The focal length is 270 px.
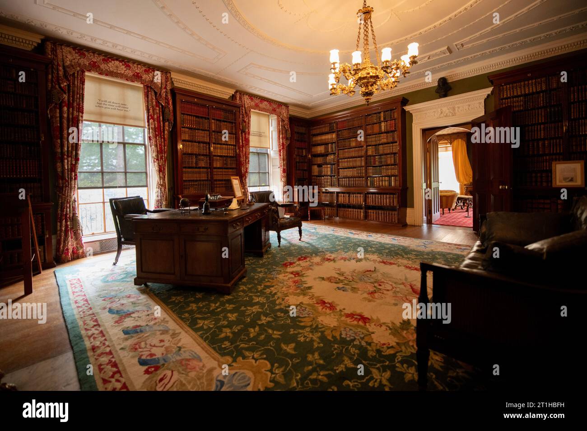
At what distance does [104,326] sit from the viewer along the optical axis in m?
2.33

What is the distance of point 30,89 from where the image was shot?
411cm

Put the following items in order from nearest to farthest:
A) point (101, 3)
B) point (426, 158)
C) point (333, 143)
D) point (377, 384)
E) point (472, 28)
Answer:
point (377, 384) → point (101, 3) → point (472, 28) → point (426, 158) → point (333, 143)

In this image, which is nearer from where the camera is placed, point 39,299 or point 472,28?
point 39,299

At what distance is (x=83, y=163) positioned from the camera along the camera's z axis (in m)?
4.89

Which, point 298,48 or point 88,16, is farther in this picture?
point 298,48

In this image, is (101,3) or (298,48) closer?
(101,3)

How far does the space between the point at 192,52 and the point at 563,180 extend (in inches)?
280

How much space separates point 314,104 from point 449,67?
12.5ft

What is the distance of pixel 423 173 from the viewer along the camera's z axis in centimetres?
696

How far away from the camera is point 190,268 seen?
2961 mm

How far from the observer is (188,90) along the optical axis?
5969 millimetres

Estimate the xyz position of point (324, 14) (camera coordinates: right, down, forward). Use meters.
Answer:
(0.46, -3.02, 4.04)

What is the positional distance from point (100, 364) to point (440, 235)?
236 inches

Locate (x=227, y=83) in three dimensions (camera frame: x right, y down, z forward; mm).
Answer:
(-1614, -3245, 6629)

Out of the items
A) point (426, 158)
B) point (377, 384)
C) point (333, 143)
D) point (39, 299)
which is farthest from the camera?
point (333, 143)

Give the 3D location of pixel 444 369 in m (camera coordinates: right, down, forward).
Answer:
(0.95, 0.97, 1.71)

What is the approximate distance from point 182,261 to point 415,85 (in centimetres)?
679

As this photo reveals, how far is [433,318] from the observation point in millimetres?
1550

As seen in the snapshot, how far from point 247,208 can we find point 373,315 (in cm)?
219

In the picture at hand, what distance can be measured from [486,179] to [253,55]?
206 inches

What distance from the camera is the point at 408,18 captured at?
4188mm
